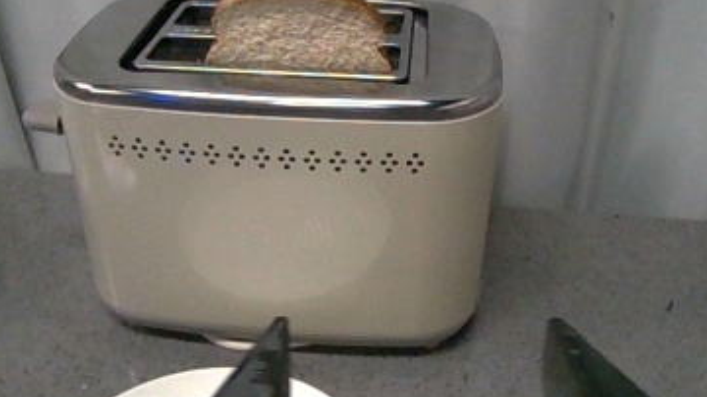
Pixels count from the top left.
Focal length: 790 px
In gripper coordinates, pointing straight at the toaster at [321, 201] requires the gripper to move down.
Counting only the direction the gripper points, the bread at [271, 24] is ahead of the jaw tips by 317 millimeters.
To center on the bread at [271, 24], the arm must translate left.
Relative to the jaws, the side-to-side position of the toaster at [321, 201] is 17 millimeters left.
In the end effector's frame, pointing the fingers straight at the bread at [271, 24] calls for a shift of 43 millimeters left and 73 millimeters down.
